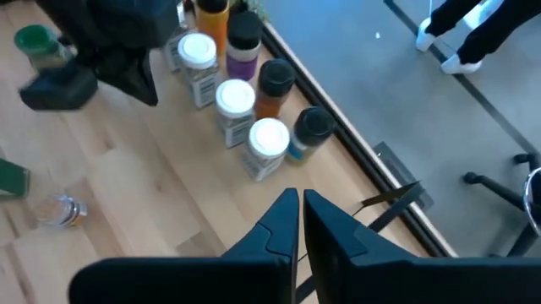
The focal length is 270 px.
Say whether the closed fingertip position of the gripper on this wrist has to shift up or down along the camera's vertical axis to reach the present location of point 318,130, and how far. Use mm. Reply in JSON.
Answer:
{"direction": "up", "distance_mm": 44}

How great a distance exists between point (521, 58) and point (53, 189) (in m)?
2.526

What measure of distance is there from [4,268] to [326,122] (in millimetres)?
445

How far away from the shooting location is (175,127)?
0.402 metres

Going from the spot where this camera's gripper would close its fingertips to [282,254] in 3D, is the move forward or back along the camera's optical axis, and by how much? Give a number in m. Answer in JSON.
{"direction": "back", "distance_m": 0.050}

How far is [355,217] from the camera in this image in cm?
43.5

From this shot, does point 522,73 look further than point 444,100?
Yes

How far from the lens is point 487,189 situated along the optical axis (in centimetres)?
141.5

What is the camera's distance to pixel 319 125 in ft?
1.046

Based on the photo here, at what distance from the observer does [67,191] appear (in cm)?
38.9

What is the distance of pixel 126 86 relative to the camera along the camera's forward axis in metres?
0.291

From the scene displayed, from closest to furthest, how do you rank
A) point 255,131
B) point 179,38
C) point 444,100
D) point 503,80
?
1. point 255,131
2. point 179,38
3. point 444,100
4. point 503,80

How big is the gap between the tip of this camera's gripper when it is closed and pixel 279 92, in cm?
25.1

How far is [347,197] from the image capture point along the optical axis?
0.408 m

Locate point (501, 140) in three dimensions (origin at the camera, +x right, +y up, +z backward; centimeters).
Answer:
(128.7, 6.9, -154.5)

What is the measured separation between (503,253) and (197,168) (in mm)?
1586

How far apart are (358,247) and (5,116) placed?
55.7 centimetres

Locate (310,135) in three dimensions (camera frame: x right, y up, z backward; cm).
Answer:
(4.0, 2.0, -31.7)

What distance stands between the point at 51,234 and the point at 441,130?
1.689 meters

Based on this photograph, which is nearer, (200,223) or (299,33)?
(200,223)

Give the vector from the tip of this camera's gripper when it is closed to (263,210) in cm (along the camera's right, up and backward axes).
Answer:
(-2.8, -6.2, -27.0)

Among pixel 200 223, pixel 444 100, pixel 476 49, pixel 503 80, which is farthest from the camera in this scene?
pixel 503 80

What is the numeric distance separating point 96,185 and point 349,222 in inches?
16.93

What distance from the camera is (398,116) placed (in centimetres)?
149.4

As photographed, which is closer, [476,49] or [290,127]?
[290,127]

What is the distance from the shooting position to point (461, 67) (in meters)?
1.567

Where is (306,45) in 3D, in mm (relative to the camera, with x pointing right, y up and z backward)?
(178, 623, -1581)
